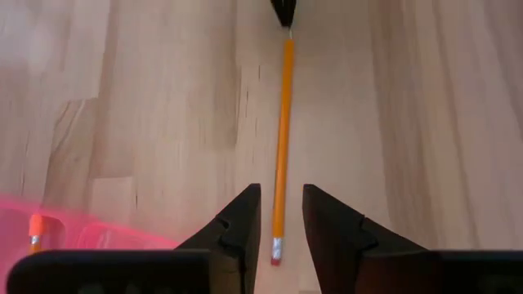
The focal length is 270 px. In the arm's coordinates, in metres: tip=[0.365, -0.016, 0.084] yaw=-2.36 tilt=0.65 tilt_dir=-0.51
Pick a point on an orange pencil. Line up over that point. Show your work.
Orange pencil: pixel (281, 140)
Going straight down, the gripper lands at: (298, 205)
Offset right in the image ~ -0.012 m
Offset up in the image ~ 0.051 m
Image right, in the arm's axes = (cos(yaw), sin(yaw)) = (cos(-2.36), sin(-2.36)) = (-0.710, -0.704)
Image up, in the arm's axes = (-sin(yaw), cos(yaw)) = (0.704, -0.710)
Move = offset right * image right + offset up * image up = -0.012 * (-0.710, -0.704) + 0.051 * (0.704, -0.710) = (0.044, -0.028) m
Goal = tip + move = (0.365, -0.016) + (0.044, -0.028) = (0.409, -0.044) m
Distance to move = sqrt(0.044**2 + (-0.028)**2) = 0.052 m
Lined up to begin with (within 0.02 m)? 0.052 >= 0.02, so no
